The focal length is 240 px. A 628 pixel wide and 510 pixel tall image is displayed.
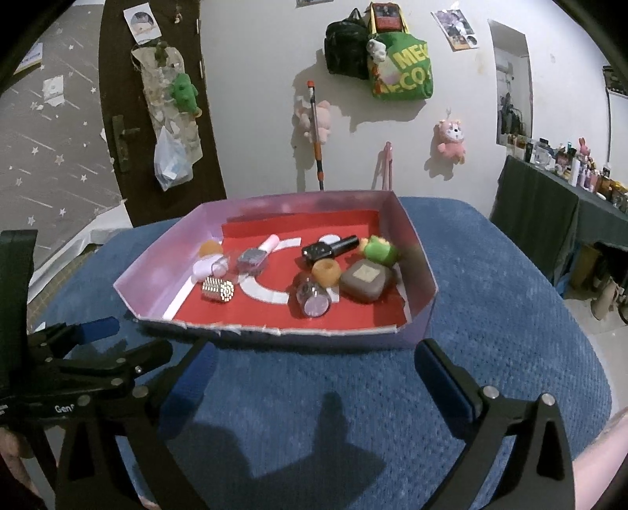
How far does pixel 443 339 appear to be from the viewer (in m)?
0.195

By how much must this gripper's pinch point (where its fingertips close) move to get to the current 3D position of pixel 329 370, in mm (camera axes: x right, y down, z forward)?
(11, 45, 58)

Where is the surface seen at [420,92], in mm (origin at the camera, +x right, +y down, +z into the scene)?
(520, -879, 846)

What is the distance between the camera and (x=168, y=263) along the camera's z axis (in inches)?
11.75

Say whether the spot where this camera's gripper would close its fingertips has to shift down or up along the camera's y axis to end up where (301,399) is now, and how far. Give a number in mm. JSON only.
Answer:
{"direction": "down", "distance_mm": 63}

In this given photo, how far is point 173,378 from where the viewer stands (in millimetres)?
71

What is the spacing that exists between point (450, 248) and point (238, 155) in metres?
1.443

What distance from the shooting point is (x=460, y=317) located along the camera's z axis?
21.0 centimetres

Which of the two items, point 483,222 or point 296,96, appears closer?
point 483,222

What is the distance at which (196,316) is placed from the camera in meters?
0.250

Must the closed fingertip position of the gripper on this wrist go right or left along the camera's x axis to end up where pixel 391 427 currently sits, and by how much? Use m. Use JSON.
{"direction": "right", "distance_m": 0.054}

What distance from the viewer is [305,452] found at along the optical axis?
0.133 meters

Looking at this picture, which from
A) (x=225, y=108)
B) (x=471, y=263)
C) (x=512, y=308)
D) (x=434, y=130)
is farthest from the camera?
(x=225, y=108)

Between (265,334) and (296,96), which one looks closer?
(265,334)

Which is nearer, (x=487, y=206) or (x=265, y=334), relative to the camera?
(x=265, y=334)

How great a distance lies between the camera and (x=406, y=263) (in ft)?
0.826

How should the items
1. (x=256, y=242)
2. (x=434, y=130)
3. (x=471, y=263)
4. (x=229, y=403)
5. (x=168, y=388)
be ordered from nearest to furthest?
(x=168, y=388), (x=229, y=403), (x=471, y=263), (x=256, y=242), (x=434, y=130)

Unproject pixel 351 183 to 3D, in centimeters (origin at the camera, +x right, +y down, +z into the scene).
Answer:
(22.3, -53.1, 136.1)

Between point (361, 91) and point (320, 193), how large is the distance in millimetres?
1107

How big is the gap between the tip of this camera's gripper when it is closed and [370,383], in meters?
0.081

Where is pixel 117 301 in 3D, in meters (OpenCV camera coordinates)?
(-0.316, 0.047, 0.287)

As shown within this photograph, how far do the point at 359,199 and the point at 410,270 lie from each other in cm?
15.4

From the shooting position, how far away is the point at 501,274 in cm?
25.3

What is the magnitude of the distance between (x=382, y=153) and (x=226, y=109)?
0.992 meters

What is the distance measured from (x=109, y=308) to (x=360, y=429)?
38.2cm

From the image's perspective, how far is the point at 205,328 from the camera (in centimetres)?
18.9

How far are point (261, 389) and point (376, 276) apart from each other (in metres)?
0.156
